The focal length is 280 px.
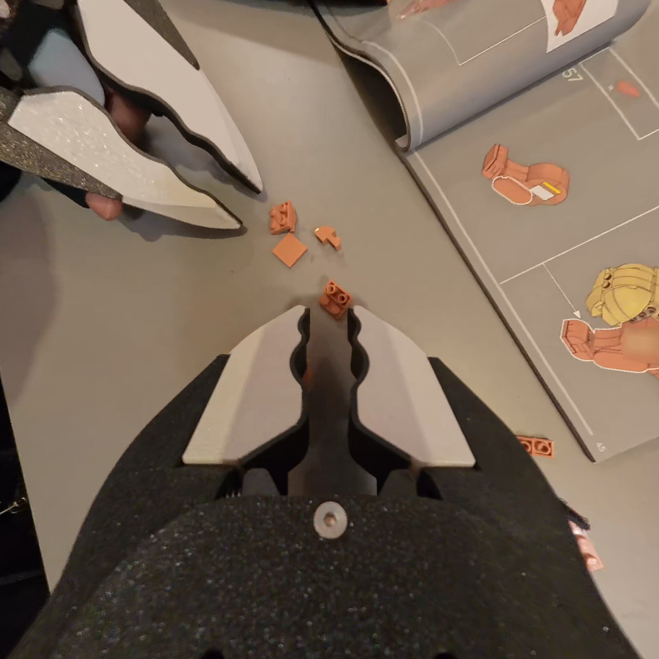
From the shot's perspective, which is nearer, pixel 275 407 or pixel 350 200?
pixel 275 407

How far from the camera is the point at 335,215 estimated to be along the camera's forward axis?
0.552ft

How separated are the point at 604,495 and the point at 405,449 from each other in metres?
0.135

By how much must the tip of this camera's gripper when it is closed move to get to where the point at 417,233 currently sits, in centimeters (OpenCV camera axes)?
(5.1, -4.5, 1.5)

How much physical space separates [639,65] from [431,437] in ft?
0.770

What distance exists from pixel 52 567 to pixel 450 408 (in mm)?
246

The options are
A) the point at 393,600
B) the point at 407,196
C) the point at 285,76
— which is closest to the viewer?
the point at 393,600

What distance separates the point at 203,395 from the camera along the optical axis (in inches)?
3.09

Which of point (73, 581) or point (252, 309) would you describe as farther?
point (252, 309)

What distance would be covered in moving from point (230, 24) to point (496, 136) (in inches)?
8.07

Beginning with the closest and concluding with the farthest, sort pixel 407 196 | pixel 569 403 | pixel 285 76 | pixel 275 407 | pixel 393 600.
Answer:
pixel 393 600, pixel 275 407, pixel 569 403, pixel 407 196, pixel 285 76

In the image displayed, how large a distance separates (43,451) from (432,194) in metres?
0.284

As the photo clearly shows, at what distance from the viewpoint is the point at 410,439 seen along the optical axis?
0.224 ft

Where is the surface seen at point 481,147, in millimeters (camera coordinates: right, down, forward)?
(85, -102, 155)

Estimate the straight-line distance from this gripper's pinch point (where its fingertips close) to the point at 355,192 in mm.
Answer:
80

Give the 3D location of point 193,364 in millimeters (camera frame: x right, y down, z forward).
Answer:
(-83, 21, 169)

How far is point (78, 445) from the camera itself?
17.2 centimetres

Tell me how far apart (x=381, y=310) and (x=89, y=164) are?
15.2cm

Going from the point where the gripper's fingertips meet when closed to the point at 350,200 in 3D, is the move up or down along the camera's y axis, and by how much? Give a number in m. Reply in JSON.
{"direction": "up", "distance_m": 0.069}

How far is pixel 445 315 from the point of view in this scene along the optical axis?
0.494 ft

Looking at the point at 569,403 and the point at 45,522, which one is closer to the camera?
the point at 569,403

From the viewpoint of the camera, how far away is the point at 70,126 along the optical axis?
115mm

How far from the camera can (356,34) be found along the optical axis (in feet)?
0.567

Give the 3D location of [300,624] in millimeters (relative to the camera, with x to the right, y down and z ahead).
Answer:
(-4, 41, 39)

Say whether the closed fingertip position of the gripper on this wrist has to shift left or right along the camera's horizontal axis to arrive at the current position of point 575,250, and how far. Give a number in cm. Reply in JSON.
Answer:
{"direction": "right", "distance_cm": 12.6}

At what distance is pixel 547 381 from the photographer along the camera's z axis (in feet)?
0.446

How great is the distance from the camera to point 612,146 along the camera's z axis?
0.146m
